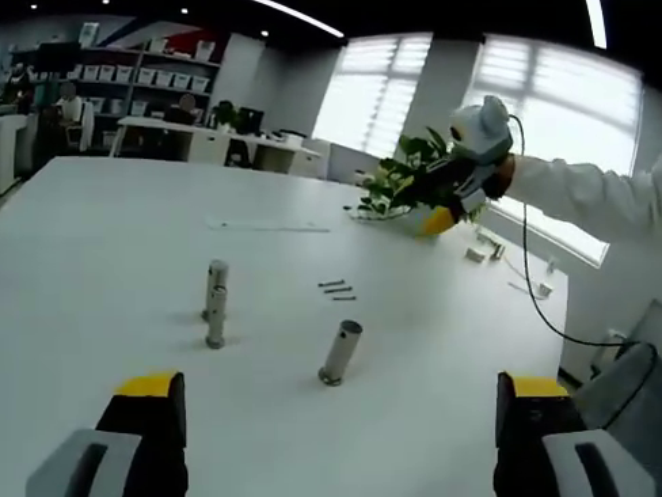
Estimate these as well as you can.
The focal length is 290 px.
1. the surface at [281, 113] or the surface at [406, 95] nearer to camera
the surface at [406, 95]
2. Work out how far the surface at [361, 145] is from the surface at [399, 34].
5.5 feet
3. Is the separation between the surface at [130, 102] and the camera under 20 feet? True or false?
true
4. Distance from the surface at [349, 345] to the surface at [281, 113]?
17.8 feet
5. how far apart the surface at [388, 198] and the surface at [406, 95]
8.9 feet
